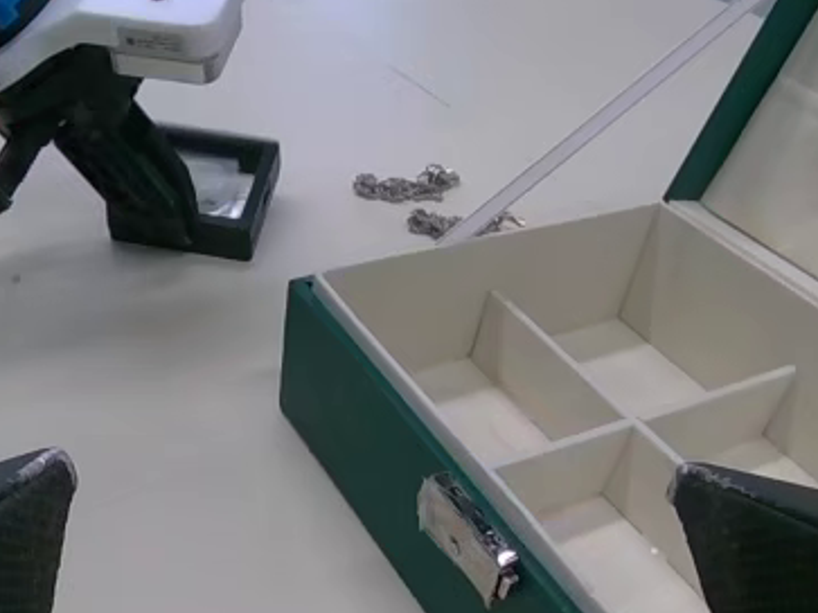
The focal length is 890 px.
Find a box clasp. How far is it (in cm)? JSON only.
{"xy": [451, 517], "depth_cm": 23.5}
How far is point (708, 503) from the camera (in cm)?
9.7
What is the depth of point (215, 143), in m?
0.435
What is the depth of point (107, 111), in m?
0.328
